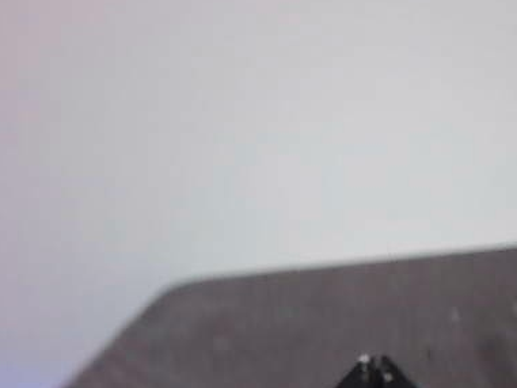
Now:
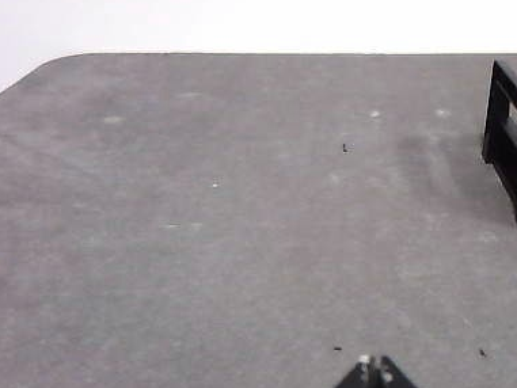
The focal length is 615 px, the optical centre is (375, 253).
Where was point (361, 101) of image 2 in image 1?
[441, 303]
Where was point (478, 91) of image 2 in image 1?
out of view
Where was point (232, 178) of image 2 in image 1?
out of view
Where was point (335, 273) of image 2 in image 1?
out of view
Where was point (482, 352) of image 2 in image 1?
out of view
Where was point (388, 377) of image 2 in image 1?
on the gripper
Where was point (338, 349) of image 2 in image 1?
out of view
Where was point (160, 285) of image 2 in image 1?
out of view
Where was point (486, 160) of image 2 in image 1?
out of view
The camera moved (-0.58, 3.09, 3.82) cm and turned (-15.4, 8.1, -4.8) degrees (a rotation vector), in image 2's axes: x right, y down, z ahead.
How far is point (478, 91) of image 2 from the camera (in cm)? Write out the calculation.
Match in image 1: out of view, so can't triangulate
Depth ≈ 63.4 cm
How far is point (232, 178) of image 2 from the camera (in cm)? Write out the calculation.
Match in image 1: out of view, so can't triangulate
Depth ≈ 46.7 cm
